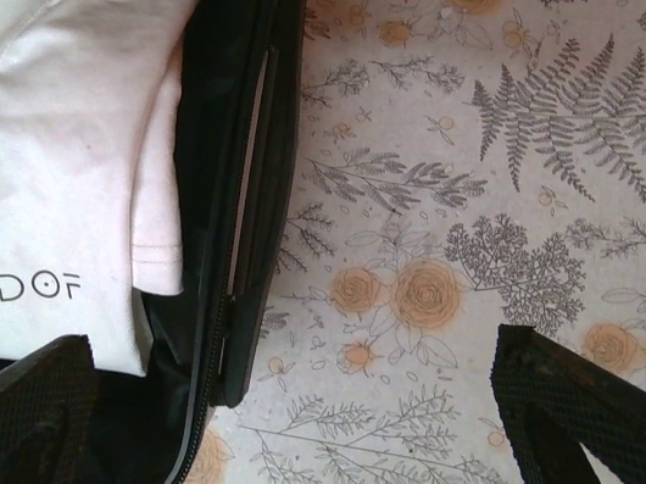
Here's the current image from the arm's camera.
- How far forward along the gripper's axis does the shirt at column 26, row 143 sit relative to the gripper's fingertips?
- 5 in
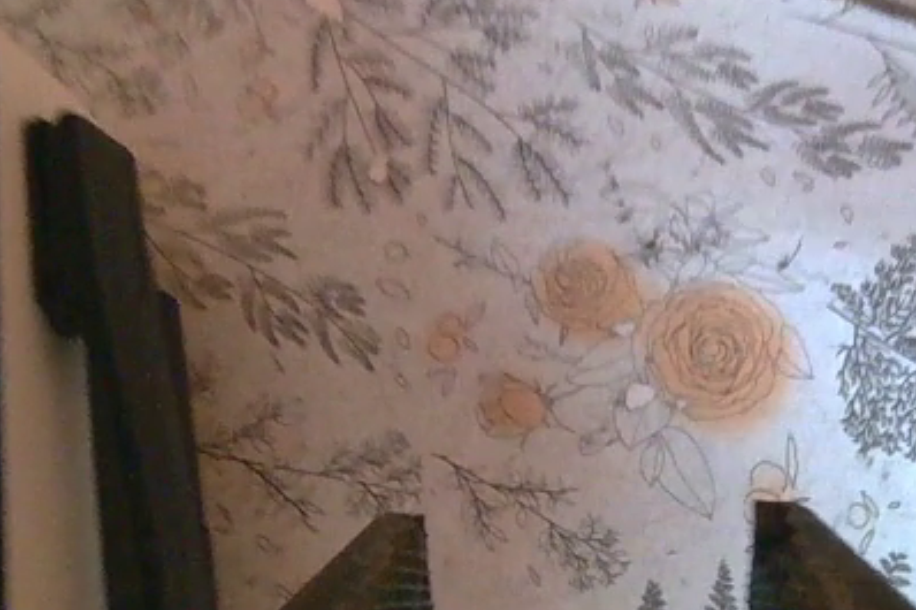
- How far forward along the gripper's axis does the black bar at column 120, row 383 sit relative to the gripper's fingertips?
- 3 in
